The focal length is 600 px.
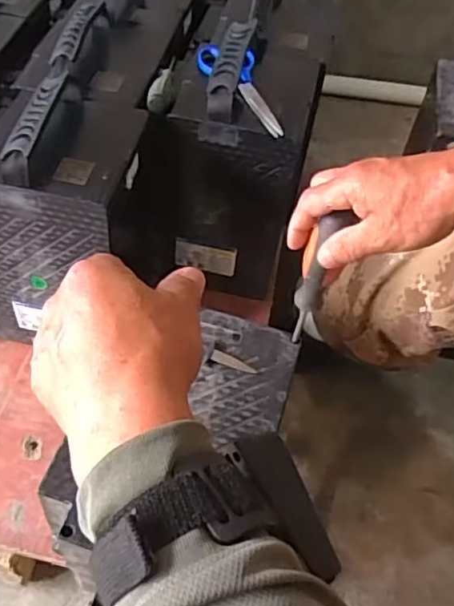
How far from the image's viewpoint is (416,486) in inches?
31.48

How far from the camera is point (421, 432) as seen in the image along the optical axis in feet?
2.78

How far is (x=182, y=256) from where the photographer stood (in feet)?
2.59

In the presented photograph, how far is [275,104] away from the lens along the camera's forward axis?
652 mm

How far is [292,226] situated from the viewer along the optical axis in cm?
49.5

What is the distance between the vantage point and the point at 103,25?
725mm

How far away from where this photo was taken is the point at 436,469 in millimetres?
818

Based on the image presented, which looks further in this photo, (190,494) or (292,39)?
(292,39)

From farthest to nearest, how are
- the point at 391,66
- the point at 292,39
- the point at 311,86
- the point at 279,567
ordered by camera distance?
the point at 391,66
the point at 292,39
the point at 311,86
the point at 279,567

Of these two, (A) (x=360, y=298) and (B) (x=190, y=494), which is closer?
(B) (x=190, y=494)

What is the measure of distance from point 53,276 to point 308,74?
1.184 feet

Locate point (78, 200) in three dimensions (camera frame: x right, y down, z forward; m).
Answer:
(-0.136, -0.092, 0.546)

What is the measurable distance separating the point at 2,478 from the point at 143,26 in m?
0.56

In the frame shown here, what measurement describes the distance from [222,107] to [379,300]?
290 mm

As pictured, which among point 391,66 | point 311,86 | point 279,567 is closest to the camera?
point 279,567

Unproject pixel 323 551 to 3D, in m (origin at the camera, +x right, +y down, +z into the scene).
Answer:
(0.040, 0.106, 0.256)

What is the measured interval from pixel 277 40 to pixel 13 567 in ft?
2.23

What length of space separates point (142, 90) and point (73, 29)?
0.326 ft

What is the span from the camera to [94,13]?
69.2cm

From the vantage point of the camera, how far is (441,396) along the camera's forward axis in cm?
88.3

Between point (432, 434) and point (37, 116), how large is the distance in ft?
2.13

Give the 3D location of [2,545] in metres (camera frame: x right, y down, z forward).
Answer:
(-0.232, 0.251, 0.598)
